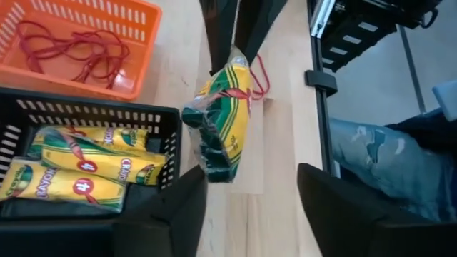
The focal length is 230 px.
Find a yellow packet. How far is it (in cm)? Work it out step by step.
Pixel: (113, 161)
Edges: (99, 175), (106, 145)
Size in the image = sqrt((106 - 99)**2 + (175 - 145)**2) = 31 px
True size ~ 2.6 cm
Depth = focal length * true size / size in the image = 230 * 2.6 / 31 = 19.3 cm
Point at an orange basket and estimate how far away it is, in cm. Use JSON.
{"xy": [129, 17], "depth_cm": 25.6}
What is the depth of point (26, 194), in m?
0.184
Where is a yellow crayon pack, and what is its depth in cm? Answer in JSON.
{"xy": [127, 138], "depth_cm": 22.0}
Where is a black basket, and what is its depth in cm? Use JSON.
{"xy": [32, 109], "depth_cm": 20.0}
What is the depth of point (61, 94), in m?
0.192
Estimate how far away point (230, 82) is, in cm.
10.8
